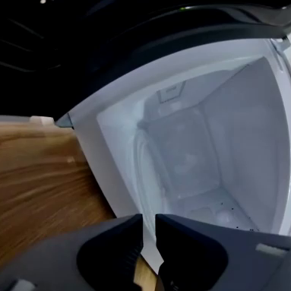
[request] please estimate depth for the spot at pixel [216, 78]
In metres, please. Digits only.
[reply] 0.144
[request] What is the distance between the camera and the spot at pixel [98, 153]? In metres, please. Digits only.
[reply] 0.107
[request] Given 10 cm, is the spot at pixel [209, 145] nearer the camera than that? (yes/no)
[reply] No
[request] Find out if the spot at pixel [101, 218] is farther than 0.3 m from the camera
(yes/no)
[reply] No
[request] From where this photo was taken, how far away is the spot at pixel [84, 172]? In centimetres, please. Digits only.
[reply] 12.2
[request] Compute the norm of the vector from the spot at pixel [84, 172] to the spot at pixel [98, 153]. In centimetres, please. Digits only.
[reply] 3.7
